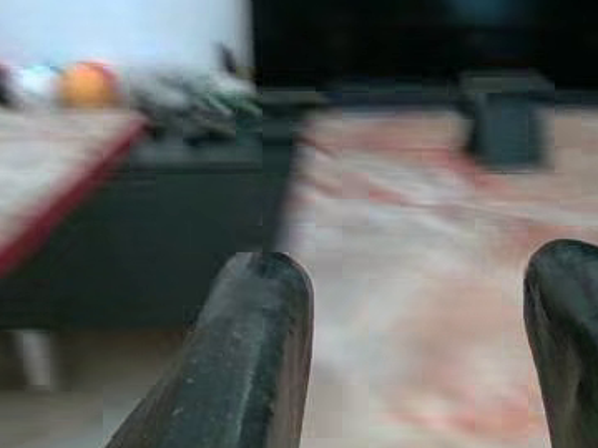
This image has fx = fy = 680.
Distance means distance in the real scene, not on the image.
dist the point at (299, 316) to the point at (455, 420): 22.4 cm.
depth reading for the point at (484, 266): 43.9 cm.
spatial distance the point at (362, 236) to the point at (185, 422): 43.4 cm.
est. distance the point at (484, 266) to the point at (510, 409): 15.9 cm.
the point at (185, 422) camera depth: 6.1 cm.
the point at (299, 316) depth: 8.6 cm.
the point at (455, 420) depth (from camera): 28.6 cm.
the point at (490, 193) depth value: 59.7 cm.
